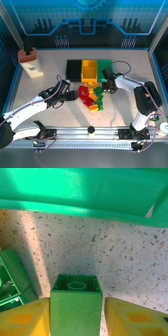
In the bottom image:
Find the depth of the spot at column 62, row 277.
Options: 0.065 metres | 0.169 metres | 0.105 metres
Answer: 0.105 metres
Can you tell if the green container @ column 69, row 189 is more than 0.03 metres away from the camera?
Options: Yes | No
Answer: Yes
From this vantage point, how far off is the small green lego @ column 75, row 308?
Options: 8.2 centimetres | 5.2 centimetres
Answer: 8.2 centimetres
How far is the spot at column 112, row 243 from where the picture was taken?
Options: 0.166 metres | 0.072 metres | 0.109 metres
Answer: 0.109 metres
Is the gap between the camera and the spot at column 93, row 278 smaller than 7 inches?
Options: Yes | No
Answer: Yes
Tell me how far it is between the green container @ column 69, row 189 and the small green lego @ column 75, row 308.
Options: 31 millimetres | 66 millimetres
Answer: 66 millimetres
